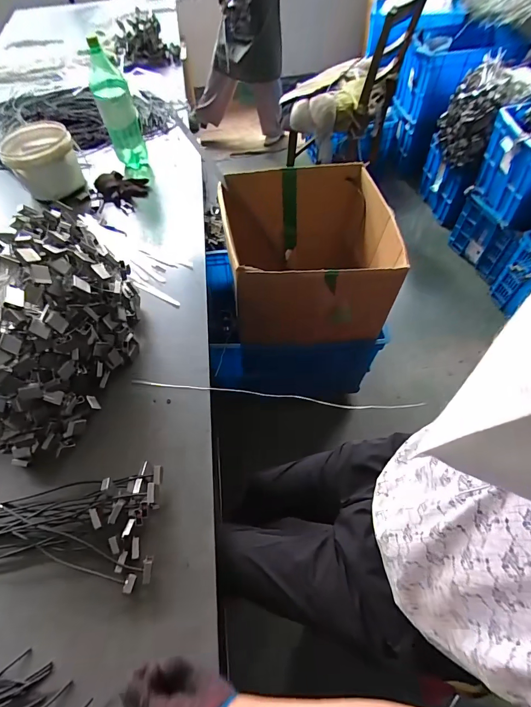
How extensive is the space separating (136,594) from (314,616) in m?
0.280

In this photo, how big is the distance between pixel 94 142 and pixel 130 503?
1.469m

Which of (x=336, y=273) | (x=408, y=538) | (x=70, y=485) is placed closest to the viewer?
(x=408, y=538)

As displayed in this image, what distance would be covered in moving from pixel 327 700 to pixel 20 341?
66.9 centimetres

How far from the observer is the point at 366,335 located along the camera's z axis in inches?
47.65

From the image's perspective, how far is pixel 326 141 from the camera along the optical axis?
207.0cm

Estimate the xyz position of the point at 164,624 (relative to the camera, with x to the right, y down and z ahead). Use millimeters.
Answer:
(-148, 402, 478)

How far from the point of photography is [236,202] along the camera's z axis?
4.174ft

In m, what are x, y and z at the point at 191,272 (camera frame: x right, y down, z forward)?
(-0.199, -0.210, 0.967)

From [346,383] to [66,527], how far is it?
1.063 meters

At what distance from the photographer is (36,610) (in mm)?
520

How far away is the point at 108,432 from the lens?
689mm

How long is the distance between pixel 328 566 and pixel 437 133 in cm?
253.9

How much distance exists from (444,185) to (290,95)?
108.9 cm

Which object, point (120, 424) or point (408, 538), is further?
point (120, 424)

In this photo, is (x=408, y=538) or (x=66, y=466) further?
(x=66, y=466)

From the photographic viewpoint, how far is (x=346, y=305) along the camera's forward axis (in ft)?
3.510

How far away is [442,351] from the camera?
1.728 m

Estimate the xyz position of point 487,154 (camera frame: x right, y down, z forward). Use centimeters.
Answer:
(116.9, -102.9, 197.4)

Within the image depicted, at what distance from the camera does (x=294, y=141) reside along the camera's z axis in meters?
2.341

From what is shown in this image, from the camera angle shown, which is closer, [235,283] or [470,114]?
[235,283]

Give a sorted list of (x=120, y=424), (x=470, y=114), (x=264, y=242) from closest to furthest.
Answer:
(x=120, y=424) → (x=264, y=242) → (x=470, y=114)

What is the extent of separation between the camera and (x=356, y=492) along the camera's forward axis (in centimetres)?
60.7
